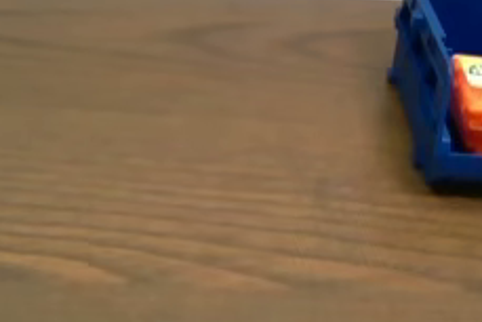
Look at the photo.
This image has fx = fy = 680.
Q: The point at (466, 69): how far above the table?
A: Its height is 0.050m.
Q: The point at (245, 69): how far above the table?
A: It's 0.000m up.
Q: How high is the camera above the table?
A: It's 0.245m up.
